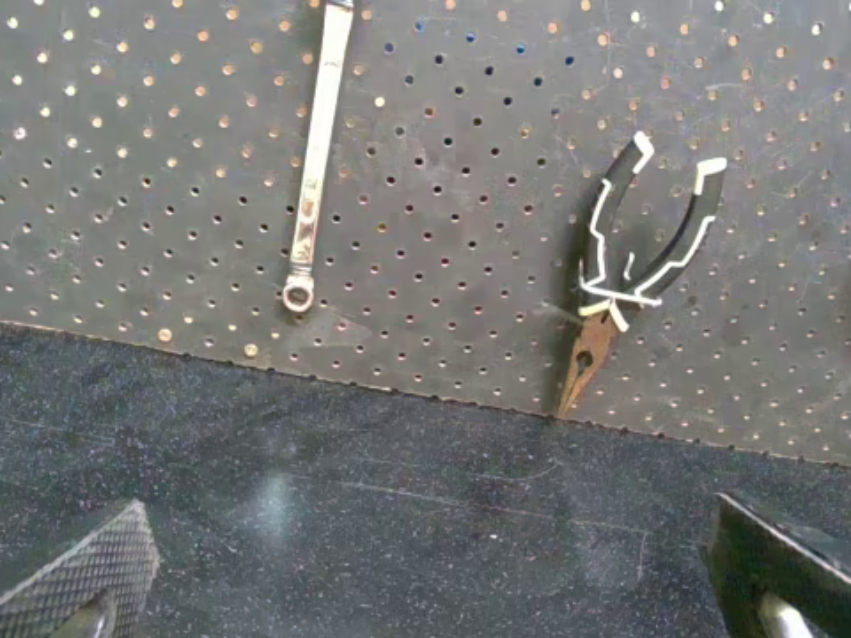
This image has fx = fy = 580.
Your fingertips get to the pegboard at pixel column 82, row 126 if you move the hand 18.9 centimetres left, 3.2 centimetres up and 22.9 centimetres forward.
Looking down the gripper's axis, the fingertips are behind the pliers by 24.5 centimetres.
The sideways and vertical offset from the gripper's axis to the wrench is 5.0 centimetres left and 7.7 centimetres up.
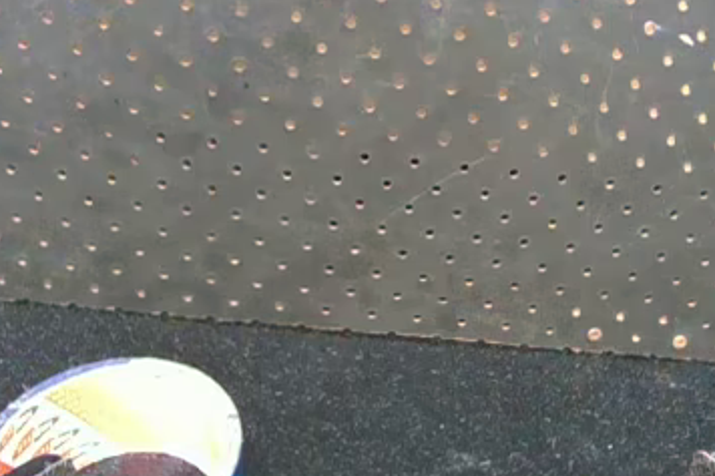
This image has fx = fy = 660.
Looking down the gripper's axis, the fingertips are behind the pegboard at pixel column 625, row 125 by 25.1 centimetres.
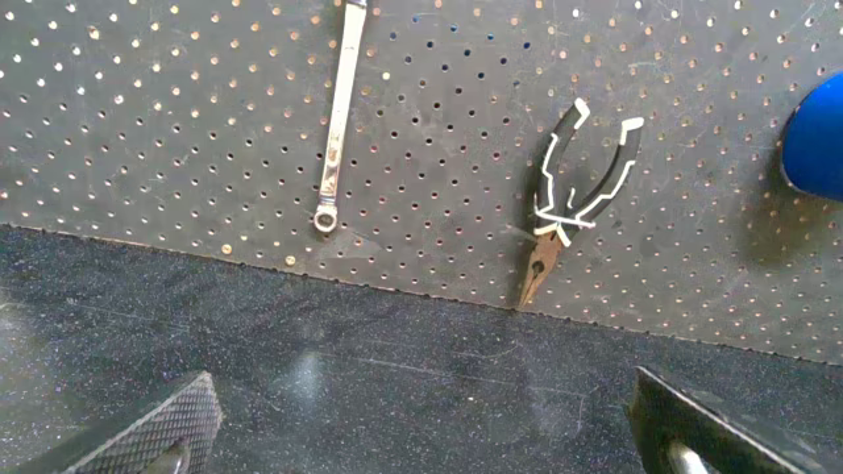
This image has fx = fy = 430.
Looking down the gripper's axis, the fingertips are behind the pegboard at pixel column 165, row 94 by 22.9 centimetres.
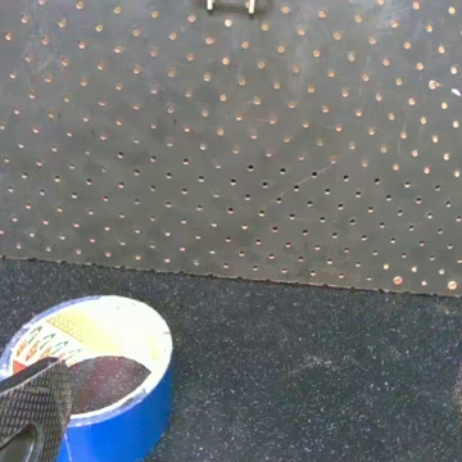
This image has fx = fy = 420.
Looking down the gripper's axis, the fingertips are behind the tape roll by 13.6 centimetres.
